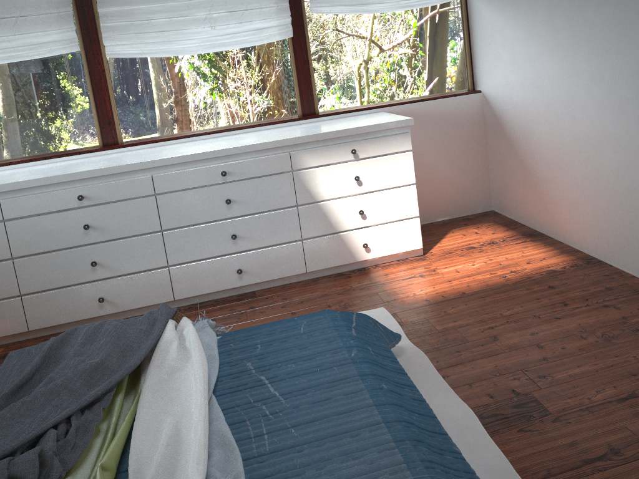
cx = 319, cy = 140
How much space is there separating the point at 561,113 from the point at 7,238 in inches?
124

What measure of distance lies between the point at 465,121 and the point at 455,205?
635 millimetres

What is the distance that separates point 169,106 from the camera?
368 centimetres

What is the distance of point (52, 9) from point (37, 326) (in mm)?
1871

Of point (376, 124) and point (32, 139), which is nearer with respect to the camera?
point (376, 124)

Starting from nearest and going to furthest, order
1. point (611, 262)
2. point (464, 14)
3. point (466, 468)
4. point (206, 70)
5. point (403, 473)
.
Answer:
point (403, 473), point (466, 468), point (611, 262), point (206, 70), point (464, 14)

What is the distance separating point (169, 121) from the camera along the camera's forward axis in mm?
3686

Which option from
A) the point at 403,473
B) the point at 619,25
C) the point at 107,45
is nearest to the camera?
the point at 403,473

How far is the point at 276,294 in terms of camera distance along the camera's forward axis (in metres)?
3.16

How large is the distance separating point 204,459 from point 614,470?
3.95 ft

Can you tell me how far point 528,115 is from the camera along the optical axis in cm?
350

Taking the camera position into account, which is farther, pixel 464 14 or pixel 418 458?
pixel 464 14

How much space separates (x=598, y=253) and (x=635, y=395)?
1.25 metres

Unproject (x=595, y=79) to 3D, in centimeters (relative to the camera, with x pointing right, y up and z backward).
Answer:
(145, 32, -286)

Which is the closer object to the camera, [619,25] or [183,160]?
[619,25]

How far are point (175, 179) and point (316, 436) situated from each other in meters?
1.85

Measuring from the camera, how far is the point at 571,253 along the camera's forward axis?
125 inches

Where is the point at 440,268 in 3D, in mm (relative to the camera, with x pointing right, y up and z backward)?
(717, -755, -3215)

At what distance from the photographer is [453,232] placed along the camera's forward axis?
3792mm

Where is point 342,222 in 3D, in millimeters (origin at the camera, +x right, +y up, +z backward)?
(137, -495, -3278)

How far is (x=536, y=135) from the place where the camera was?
3446 mm

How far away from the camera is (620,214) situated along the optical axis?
2.83m

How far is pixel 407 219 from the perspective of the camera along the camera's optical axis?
11.1 ft
